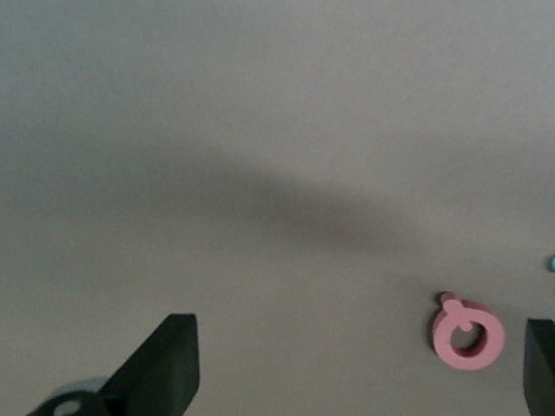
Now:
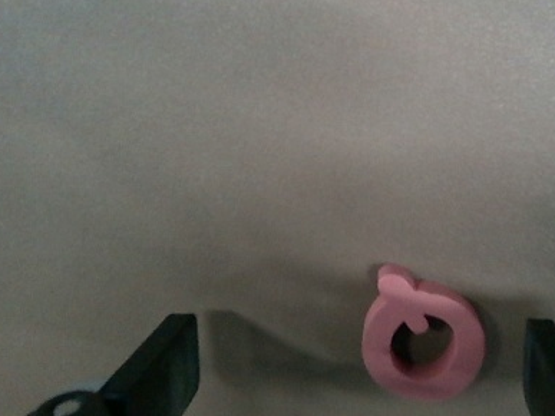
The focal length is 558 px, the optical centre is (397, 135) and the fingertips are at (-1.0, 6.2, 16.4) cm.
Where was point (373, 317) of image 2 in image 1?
[438, 322]
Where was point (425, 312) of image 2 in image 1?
[470, 319]
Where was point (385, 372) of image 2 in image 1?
[448, 354]
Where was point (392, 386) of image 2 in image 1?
[451, 362]
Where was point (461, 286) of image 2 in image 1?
[488, 303]
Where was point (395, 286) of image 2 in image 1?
[453, 305]
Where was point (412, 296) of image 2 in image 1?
[462, 310]
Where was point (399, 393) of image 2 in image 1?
[456, 366]
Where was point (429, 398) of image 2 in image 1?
[473, 369]
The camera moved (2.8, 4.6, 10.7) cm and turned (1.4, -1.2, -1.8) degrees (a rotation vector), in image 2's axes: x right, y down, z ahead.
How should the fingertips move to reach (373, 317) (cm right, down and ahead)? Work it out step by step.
Same point in image 1: (438, 322)
Lens distortion: small
With the camera's turn undone = (438, 322) rotated by (-1.4, 1.2, 1.8) degrees = (444, 339)
Parallax in x = 444 - 373 = 71 px
Pixels from centre = 444 - 397 = 47 px
Depth = (focal length · move right - pixels from centre · move ahead) / parallax = (558 · 2.8 - 47 · 10.7) / 71 = (1562.4 - 502.9) / 71 = 1059.5 / 71 = 14.9 cm
Right of the camera = (x - centre x) · depth / focal length = (373 - 397) · 14.9 / 558 = -0.6 cm
Down from the camera = (y - centre y) · depth / focal length = (317 - 135) · 14.9 / 558 = 4.9 cm
From the fingertips = (right, down, depth) - fingertips = (-0.6, 4.9, 14.9) - (-1.0, 6.2, 16.4) = (0.4, -1.3, -1.5) cm
Between the fingers? maybe
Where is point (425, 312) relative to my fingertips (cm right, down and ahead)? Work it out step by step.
Same point in image 1: (470, 319)
Lens distortion: small
With the camera's turn undone = (470, 319) rotated by (-1.4, 1.2, 1.8) degrees = (476, 337)
Parallax in x = 476 - 425 = 51 px
Pixels from centre = 476 - 397 = 79 px
Depth = (focal length · move right - pixels from centre · move ahead) / parallax = (558 · 2.8 - 79 · 10.7) / 51 = (1562.4 - 845.3) / 51 = 717.1 / 51 = 14.1 cm
Right of the camera = (x - centre x) · depth / focal length = (425 - 397) · 14.1 / 558 = 0.7 cm
Down from the camera = (y - centre y) · depth / focal length = (312 - 135) · 14.1 / 558 = 4.5 cm
From the fingertips = (right, down, depth) - fingertips = (0.7, 4.5, 14.1) - (-1.0, 6.2, 16.4) = (1.7, -1.7, -2.3) cm
Between the fingers? no
